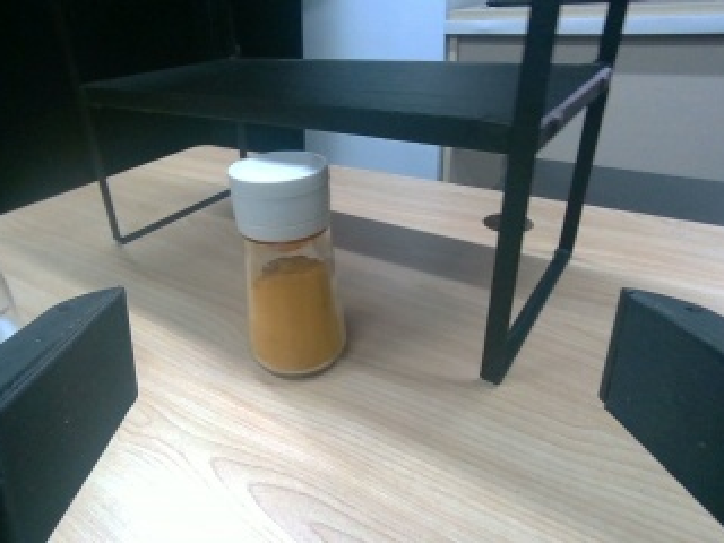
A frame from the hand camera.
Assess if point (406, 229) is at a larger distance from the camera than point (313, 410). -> Yes.
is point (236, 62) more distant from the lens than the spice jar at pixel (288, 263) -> Yes.
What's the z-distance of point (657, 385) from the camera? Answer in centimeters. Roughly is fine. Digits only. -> 8
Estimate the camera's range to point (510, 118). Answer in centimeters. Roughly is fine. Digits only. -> 28
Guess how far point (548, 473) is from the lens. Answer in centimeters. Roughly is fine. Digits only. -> 29
